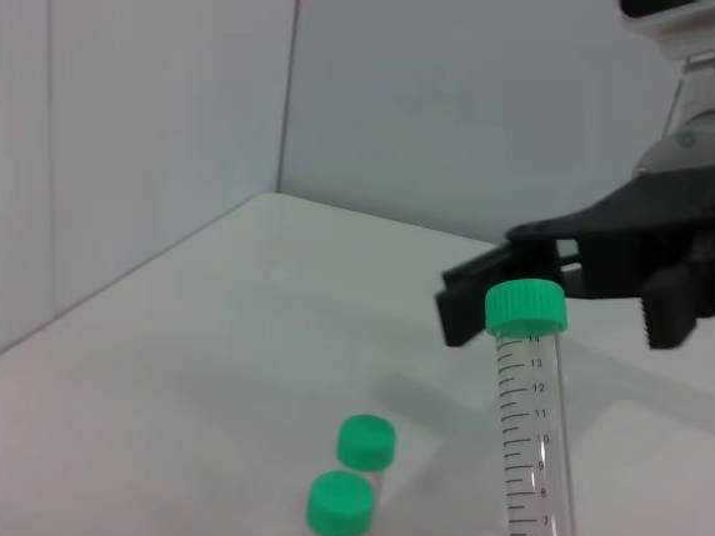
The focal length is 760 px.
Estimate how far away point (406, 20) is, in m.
0.714
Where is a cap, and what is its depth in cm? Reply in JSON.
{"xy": [340, 509], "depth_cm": 22.9}
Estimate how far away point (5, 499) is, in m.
0.366
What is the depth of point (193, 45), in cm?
56.8
